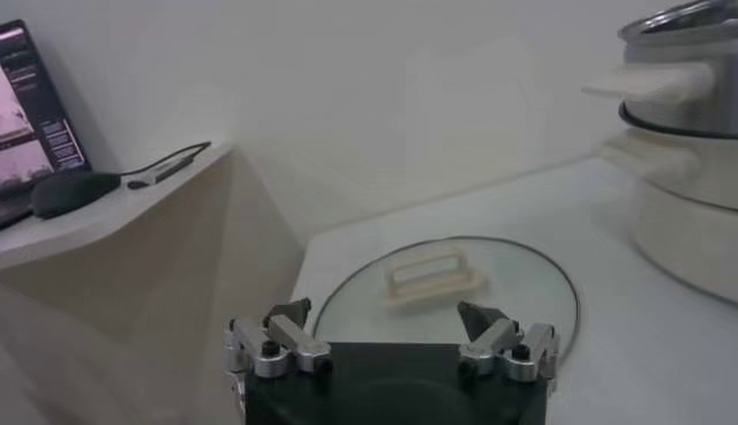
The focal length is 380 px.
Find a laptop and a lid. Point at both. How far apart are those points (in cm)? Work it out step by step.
Laptop: at (39, 142), depth ≈ 59.2 cm
Lid: at (393, 303), depth ≈ 39.5 cm
Gap in the image plane ≈ 58.3 cm
Depth gap = 59.2 - 39.5 = 19.7 cm
Distance = √(gap in the image plane² + depth gap²) = √(58.3² + 19.7²) = 61.5 cm
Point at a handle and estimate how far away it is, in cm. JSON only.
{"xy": [660, 83], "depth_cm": 25.8}
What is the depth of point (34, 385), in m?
0.83
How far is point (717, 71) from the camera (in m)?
0.25
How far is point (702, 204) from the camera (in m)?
0.29
